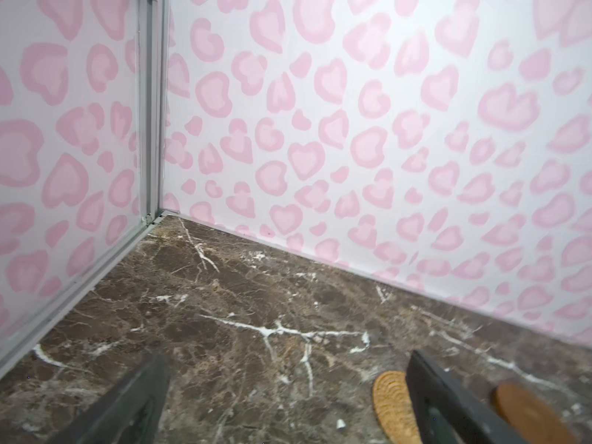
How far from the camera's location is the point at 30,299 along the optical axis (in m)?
0.33

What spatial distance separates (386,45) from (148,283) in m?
0.52

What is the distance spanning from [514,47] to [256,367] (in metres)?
0.59

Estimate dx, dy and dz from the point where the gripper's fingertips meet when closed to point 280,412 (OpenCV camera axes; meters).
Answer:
(-0.014, 0.162, 0.203)

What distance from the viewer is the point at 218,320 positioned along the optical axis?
0.37 m

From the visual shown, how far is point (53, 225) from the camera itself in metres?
0.33

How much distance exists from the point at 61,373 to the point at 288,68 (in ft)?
1.63

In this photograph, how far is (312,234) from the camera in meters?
0.57

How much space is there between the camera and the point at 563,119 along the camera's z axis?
0.44 meters

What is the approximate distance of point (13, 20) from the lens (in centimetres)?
23.0

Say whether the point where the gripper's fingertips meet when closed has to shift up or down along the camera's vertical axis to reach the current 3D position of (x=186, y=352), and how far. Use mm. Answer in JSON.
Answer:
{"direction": "down", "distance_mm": 108}

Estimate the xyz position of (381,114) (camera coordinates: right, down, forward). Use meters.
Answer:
(0.151, -0.180, 0.452)

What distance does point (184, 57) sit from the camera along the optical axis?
428 mm

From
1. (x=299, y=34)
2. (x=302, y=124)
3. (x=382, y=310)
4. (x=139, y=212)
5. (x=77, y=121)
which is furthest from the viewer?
(x=139, y=212)

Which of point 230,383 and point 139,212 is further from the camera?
point 139,212

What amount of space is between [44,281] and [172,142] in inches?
11.72

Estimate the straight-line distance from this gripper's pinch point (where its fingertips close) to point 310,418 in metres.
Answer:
0.27

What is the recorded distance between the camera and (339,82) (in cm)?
43.3

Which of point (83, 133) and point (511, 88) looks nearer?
point (83, 133)

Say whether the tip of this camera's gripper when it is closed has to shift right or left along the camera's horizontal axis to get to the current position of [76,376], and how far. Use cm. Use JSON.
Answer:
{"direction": "left", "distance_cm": 23.3}

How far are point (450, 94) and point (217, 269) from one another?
0.49 m

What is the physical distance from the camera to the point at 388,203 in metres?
0.53

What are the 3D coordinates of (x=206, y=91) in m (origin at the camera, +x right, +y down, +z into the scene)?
(-0.166, -0.224, 0.450)

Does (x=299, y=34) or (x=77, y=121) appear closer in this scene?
(x=77, y=121)

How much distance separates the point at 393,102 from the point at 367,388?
16.92 inches

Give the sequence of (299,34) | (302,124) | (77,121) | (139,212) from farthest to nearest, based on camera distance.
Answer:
(139,212) > (302,124) > (299,34) > (77,121)

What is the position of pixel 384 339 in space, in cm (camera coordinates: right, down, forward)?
(15.3, 19.0, 43.9)
